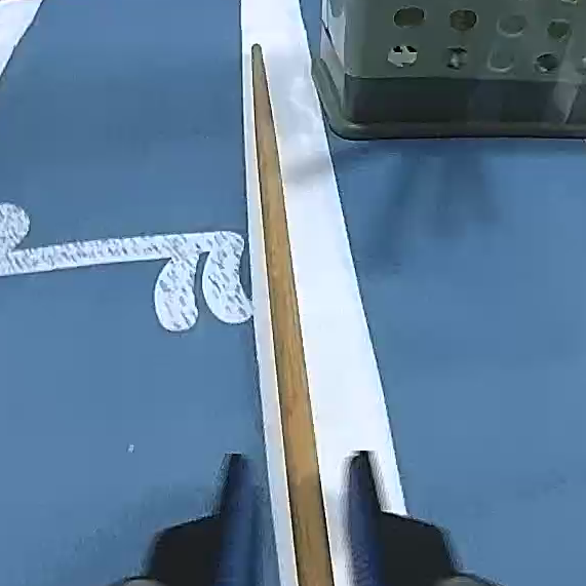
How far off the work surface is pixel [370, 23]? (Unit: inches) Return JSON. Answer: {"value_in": 1.7}
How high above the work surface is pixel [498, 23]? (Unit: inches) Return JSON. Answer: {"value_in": 1.8}
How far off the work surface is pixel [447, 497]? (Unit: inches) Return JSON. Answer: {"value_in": 0.0}
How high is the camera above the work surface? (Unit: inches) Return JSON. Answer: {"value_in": 4.9}
